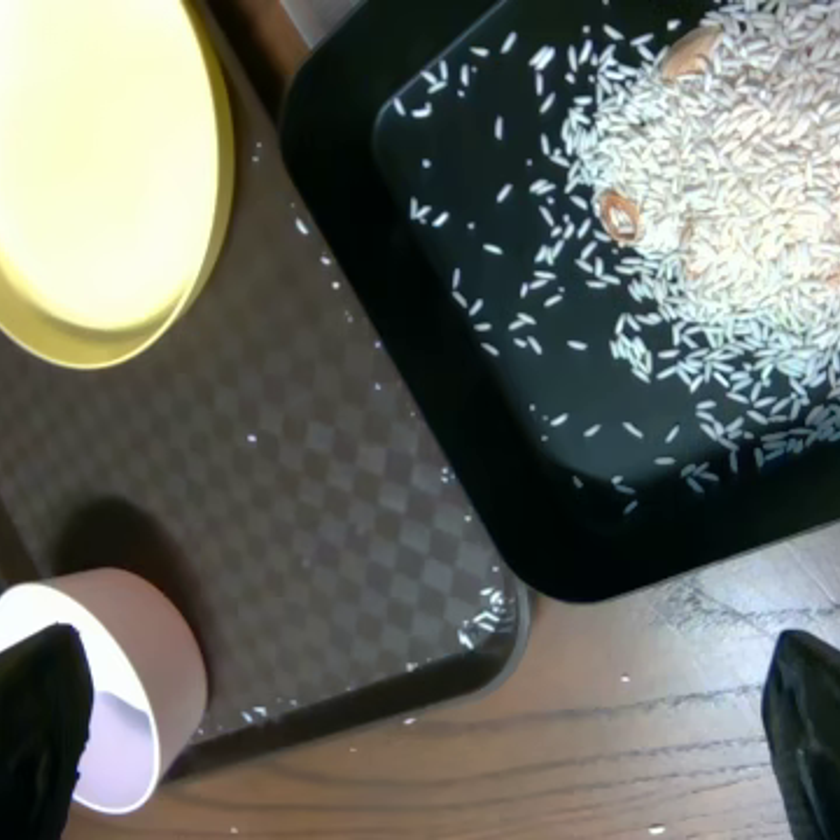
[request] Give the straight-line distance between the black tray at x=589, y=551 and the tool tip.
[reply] 16.8 cm
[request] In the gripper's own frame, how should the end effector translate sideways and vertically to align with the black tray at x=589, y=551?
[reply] right: 5.6 cm, down: 7.5 cm
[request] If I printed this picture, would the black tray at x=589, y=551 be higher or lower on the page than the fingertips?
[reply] higher
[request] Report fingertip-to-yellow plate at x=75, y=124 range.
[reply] 31.9 cm
